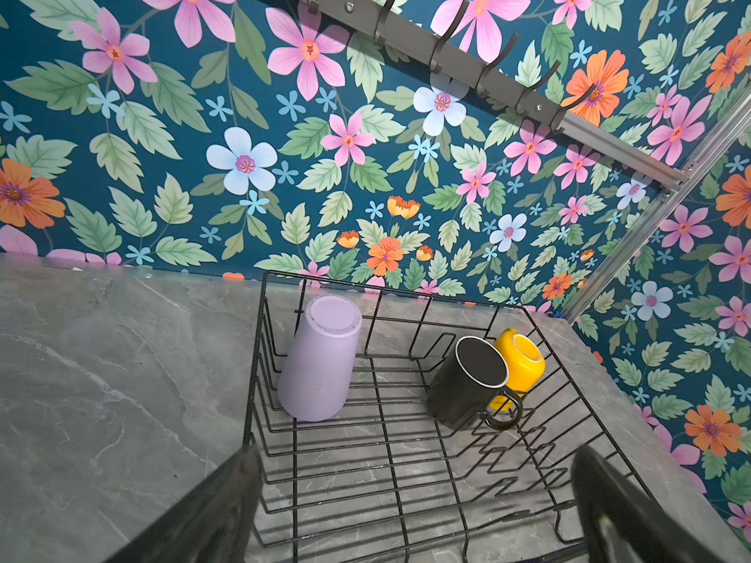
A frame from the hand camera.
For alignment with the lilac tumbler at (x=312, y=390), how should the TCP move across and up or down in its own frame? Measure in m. left 0.113 metres; down 0.165 metres
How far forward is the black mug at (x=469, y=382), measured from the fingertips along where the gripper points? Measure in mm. approximately 237 millimetres
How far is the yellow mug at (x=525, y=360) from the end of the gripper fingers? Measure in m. approximately 0.397 metres
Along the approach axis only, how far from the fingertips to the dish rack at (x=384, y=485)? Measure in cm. approximately 17.6 centimetres
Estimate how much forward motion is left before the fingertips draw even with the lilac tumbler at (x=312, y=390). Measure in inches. approximately 8.0 inches
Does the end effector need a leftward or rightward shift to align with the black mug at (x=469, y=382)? right
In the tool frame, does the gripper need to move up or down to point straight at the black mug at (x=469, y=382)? down
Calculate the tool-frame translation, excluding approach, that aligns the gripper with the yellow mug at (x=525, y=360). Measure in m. right 0.160 metres; down 0.208 metres
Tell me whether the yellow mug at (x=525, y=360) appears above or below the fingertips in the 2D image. above
